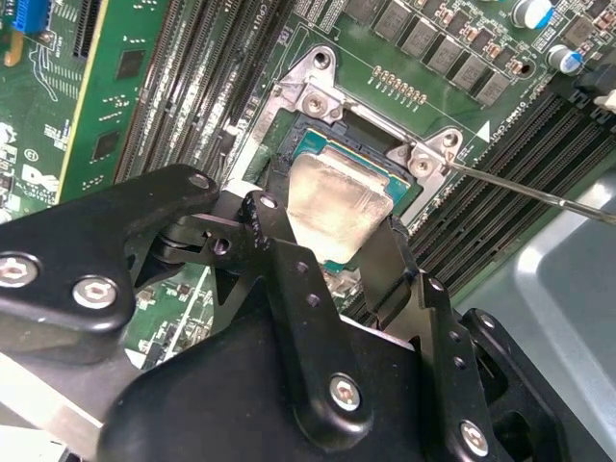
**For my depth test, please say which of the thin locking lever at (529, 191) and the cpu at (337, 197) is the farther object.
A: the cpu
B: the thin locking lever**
A

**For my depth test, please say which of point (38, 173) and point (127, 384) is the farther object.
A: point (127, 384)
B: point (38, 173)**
B

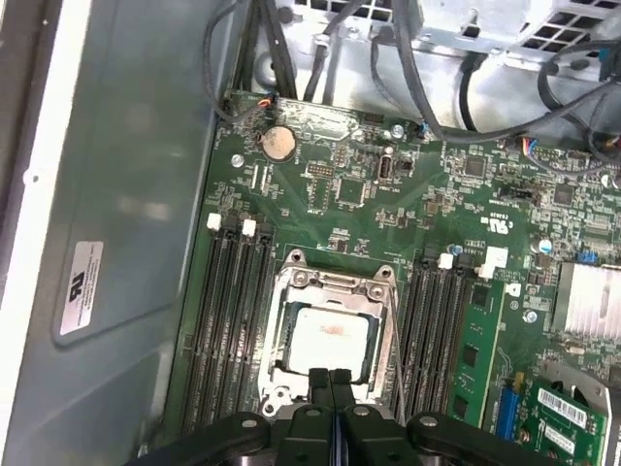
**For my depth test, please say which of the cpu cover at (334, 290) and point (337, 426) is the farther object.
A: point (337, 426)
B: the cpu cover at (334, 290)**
B

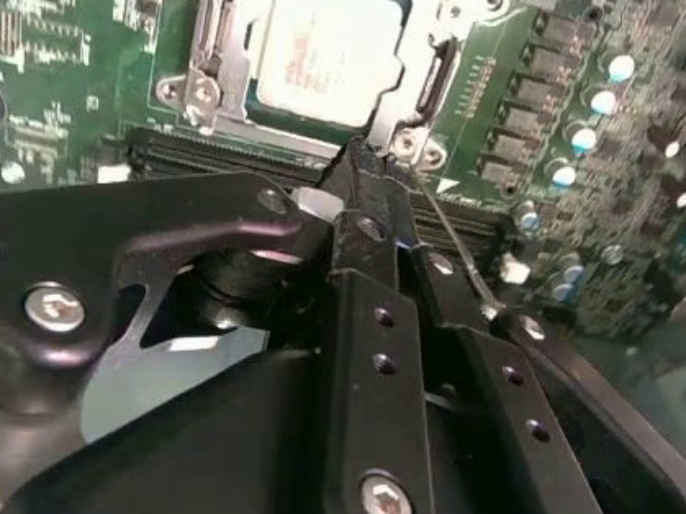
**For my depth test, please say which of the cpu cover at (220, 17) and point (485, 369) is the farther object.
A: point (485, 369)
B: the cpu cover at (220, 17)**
B

